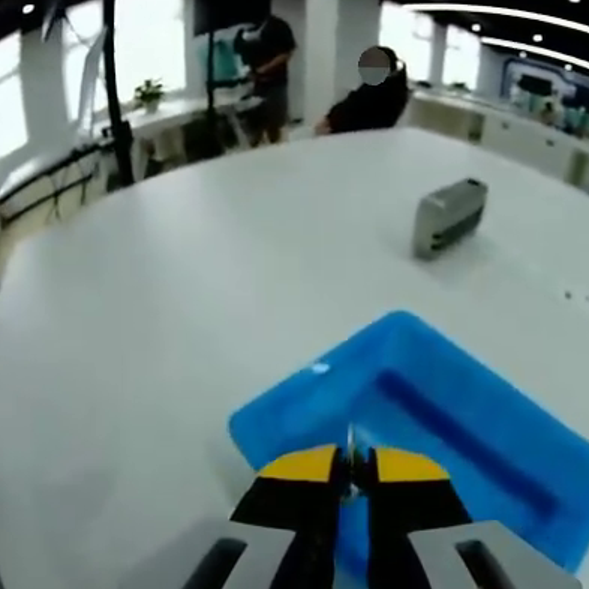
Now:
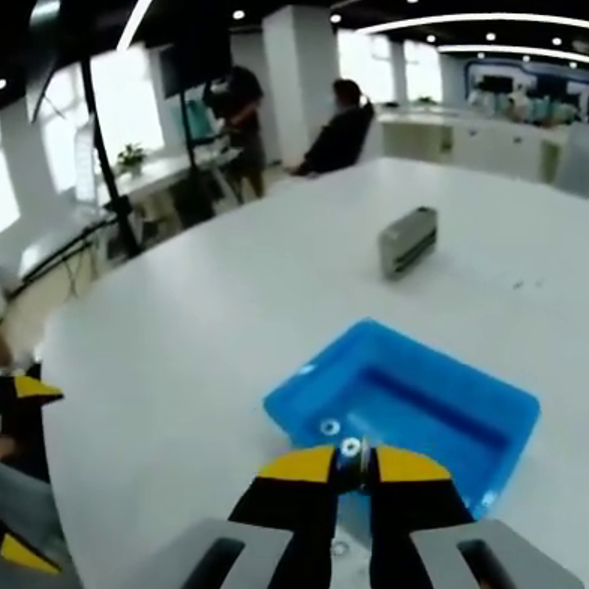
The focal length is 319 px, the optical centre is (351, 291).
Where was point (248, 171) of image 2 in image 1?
[267, 124]
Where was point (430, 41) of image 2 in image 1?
[475, 30]
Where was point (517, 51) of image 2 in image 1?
[561, 58]
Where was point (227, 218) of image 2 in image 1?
[239, 157]
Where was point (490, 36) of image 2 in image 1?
[537, 38]
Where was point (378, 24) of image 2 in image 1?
[426, 3]
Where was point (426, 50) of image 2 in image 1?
[469, 38]
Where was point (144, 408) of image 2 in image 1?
[89, 376]
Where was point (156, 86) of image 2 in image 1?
[187, 26]
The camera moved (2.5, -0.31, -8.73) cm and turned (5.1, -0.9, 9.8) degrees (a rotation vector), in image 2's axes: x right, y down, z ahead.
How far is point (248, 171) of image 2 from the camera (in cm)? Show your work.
In image 1: (267, 124)
Lens distortion: too large to triangulate
Estimated depth ≈ 228.7 cm
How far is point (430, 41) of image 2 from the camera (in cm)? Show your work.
In image 1: (475, 30)
Lens distortion: too large to triangulate
Estimated depth ≈ 474.0 cm
